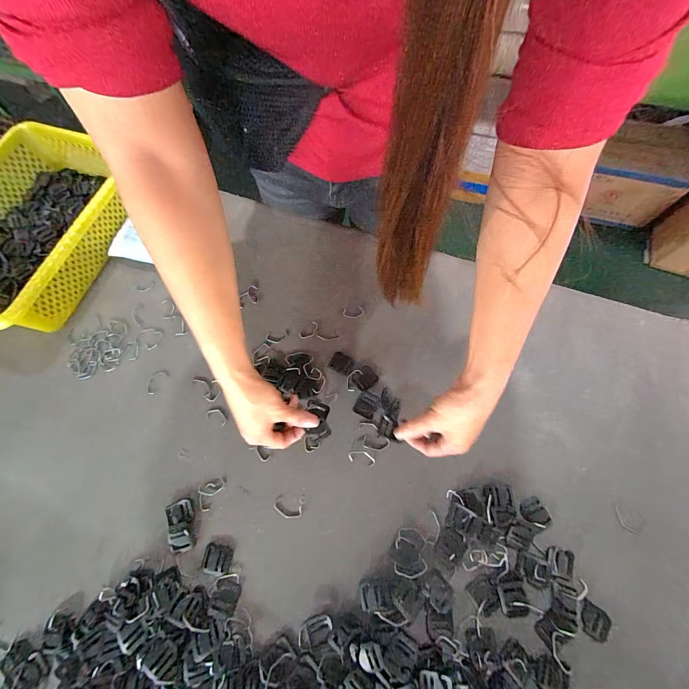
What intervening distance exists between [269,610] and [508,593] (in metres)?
0.283

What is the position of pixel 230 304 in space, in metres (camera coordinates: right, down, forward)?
(-0.117, -0.041, 0.308)

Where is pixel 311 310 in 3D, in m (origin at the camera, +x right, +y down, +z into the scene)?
(-0.054, -0.056, 0.483)

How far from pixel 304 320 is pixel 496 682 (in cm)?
48.9

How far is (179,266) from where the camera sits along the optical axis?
0.893 feet

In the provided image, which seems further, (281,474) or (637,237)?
(637,237)

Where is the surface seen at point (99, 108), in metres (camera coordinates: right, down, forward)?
(-0.173, -0.166, 0.210)

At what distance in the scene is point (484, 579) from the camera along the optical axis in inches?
13.97

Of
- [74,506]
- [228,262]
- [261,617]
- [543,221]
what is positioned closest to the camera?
[543,221]

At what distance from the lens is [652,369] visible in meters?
0.436

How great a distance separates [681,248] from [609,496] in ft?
3.937

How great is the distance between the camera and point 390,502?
0.388 metres

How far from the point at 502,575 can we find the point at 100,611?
1.566 feet

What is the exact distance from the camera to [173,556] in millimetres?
374

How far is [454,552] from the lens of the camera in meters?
0.364

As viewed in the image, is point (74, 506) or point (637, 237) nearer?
point (74, 506)

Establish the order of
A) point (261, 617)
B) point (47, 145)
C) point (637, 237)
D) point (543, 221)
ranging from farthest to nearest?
point (637, 237), point (47, 145), point (261, 617), point (543, 221)

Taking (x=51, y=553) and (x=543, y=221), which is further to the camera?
(x=51, y=553)

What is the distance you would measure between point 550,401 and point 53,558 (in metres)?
0.692

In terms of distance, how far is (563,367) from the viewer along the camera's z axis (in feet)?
1.417

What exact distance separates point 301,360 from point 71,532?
37.1cm

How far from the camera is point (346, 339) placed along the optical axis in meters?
0.465

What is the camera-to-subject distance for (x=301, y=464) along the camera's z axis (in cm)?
40.7
